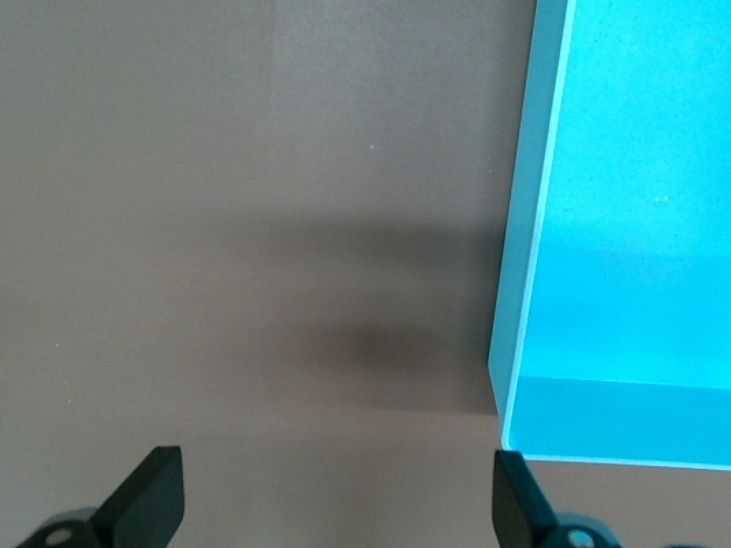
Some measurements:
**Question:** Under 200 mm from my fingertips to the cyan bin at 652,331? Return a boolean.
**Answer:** False

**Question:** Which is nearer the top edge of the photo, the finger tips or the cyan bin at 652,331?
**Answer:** The cyan bin at 652,331

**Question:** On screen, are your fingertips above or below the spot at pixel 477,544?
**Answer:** Above

